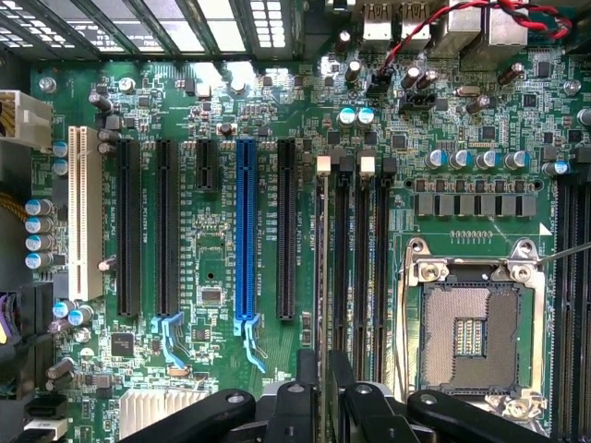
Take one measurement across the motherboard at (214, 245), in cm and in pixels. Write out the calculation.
Physical size ≈ 27.0 cm
Edges: (30, 249), (556, 238)
Apparent size = √((556 - 30)² + (249 - 238)²) = 526 px
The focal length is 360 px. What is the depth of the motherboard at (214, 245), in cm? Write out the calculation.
Distance from the camera = focal length × physical size / apparent size = 360 × 27.0 / 526 = 18.5 cm
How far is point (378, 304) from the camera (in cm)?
18.8
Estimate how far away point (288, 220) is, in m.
0.183
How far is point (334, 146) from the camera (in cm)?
18.9
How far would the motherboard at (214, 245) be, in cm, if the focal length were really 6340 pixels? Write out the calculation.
Distance from the camera = focal length × physical size / apparent size = 6340 × 27.0 / 526 = 325.4 cm
